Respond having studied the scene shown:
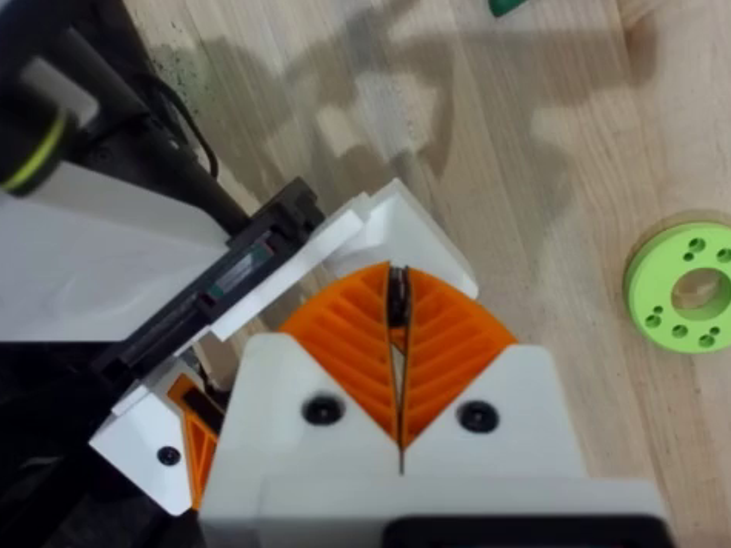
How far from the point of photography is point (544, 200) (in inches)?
13.98

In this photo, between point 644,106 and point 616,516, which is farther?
point 644,106

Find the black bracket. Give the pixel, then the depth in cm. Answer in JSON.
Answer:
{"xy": [223, 282], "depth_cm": 21.3}

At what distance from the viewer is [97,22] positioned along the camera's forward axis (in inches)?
13.83

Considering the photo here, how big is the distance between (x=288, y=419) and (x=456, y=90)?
0.919ft

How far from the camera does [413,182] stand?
0.369m

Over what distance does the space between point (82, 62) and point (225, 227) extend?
77 mm

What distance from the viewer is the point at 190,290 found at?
213 mm

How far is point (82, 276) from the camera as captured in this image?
6.90 inches

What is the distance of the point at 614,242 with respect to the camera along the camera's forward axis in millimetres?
354

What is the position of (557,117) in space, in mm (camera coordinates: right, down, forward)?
(118, -96, 338)

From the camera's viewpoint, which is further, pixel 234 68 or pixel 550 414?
pixel 234 68

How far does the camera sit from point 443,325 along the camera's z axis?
14.7 cm

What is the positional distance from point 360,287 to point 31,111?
0.291 feet

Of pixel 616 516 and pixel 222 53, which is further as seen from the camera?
pixel 222 53

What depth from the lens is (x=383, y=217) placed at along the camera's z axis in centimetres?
20.3

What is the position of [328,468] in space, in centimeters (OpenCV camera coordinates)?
(-0.7, 3.6, 10.5)

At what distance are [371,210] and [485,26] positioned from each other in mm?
192

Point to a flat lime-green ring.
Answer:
(693,287)
